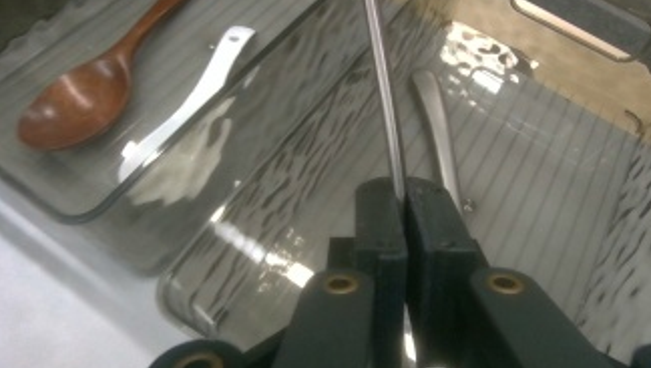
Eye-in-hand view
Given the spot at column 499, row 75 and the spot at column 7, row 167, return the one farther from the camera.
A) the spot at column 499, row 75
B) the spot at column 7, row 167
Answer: A) the spot at column 499, row 75
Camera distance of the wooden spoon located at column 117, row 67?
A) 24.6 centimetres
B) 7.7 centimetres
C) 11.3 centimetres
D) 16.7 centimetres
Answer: A) 24.6 centimetres
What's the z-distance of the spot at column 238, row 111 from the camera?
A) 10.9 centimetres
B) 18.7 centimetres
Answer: B) 18.7 centimetres
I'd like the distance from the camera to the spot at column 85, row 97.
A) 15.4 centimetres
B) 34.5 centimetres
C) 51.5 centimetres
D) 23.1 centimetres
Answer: D) 23.1 centimetres
